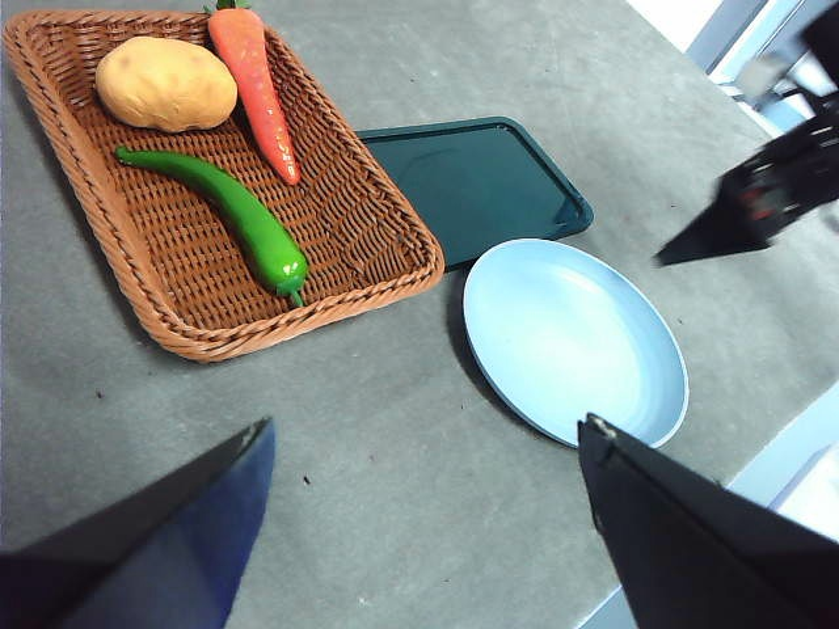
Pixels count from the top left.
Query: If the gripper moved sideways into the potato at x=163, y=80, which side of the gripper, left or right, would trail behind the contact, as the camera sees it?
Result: right
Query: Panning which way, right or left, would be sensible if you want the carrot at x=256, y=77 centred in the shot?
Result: left
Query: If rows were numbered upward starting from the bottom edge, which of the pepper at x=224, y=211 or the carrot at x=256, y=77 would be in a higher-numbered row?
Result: the carrot
